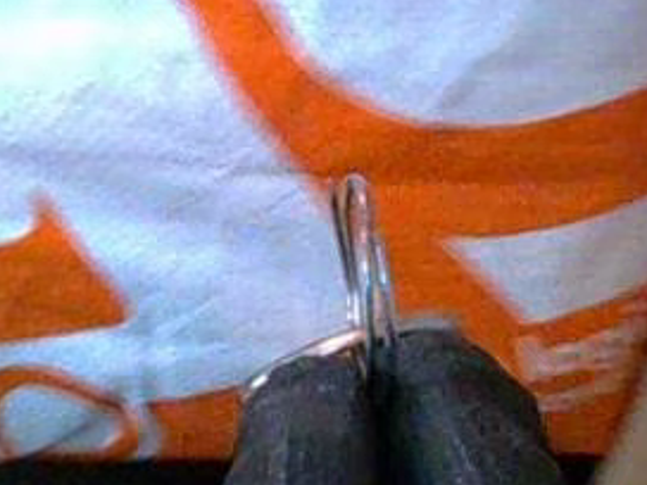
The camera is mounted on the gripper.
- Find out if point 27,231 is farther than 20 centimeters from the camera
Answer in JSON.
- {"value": true}
